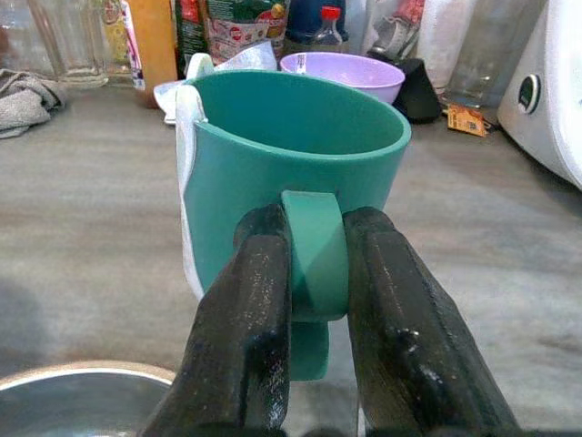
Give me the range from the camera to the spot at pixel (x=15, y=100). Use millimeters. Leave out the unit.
363
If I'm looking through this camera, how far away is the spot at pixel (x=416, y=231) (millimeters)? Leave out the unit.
281
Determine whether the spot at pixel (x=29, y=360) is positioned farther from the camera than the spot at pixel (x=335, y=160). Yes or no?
yes
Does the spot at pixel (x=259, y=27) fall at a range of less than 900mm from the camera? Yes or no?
yes
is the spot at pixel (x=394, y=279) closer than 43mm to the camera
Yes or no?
no
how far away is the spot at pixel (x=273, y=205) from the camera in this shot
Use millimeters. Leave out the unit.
100
